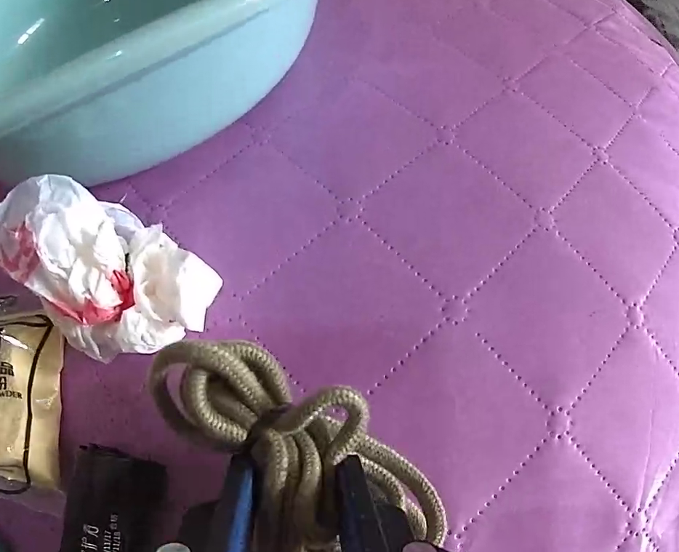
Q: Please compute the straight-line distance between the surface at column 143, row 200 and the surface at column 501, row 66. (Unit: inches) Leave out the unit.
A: 7.8
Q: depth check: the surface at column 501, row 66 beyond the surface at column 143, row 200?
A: Yes
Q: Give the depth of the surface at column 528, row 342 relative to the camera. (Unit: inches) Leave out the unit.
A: 6.2
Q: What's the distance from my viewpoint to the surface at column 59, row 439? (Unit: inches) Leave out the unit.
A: 5.7
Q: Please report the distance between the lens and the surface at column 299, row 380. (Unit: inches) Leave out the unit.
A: 6.1
